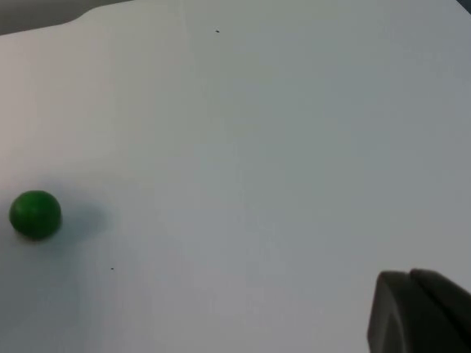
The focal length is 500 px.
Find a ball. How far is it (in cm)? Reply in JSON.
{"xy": [36, 215], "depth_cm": 44.8}
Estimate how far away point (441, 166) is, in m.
0.492
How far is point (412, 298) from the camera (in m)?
0.102
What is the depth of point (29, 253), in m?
0.461
